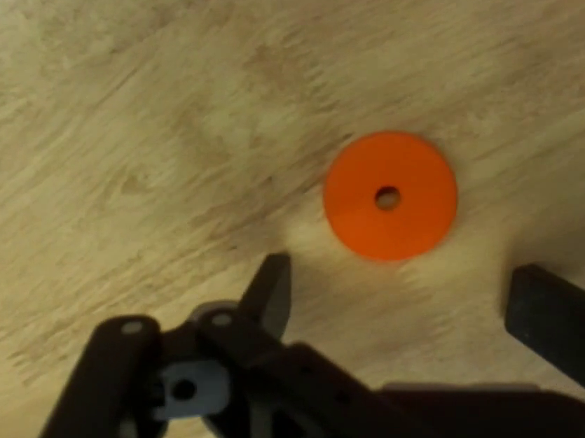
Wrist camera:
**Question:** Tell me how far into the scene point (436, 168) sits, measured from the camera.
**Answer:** Roughly 14.5 cm

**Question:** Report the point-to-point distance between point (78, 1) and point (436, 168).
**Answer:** Roughly 11.3 cm

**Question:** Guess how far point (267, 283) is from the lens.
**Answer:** Roughly 14.3 cm

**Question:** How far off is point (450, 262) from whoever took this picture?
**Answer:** Roughly 15.4 cm

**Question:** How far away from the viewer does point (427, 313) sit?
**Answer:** Roughly 15.9 cm

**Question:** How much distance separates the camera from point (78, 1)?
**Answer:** Roughly 14.8 cm

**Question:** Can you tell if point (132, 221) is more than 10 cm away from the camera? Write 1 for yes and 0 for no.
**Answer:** 1

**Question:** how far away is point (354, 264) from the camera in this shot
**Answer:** Roughly 15.7 cm

